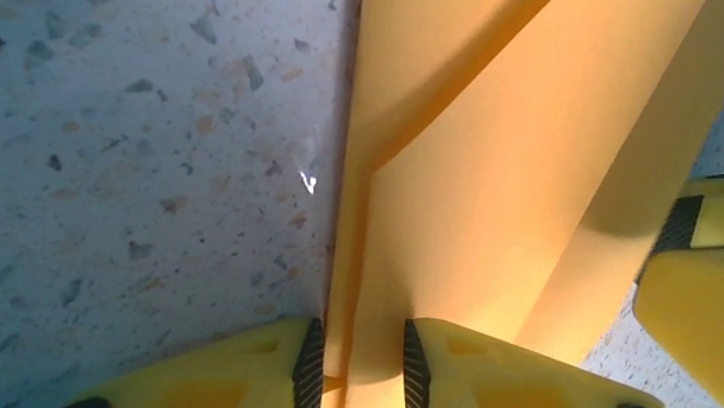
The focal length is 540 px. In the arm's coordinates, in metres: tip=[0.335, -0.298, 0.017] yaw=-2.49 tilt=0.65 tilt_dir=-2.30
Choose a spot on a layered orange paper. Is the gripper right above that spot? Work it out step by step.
Layered orange paper: at (545, 43)
Going straight down, the gripper lands at: (351, 333)
Error right in the picture: about 0.042 m
Error up in the picture: about 0.046 m
Picture right, in the arm's axes = (cos(yaw), sin(yaw)) = (cos(-2.49), sin(-2.49)) = (-0.795, -0.606)
Picture up, in the arm's axes = (-sin(yaw), cos(yaw)) = (0.606, -0.795)
Move = error right * picture right + error up * picture up = 0.042 * (-0.795, -0.606) + 0.046 * (0.606, -0.795) = (-0.006, -0.062) m
New position = tip + move = (0.335, -0.298) + (-0.006, -0.062) = (0.329, -0.360) m
Distance to move = sqrt((-0.006)^2 + (-0.062)^2) = 0.062 m
Lined up (within 0.02 m)? 0.062 >= 0.02, so no
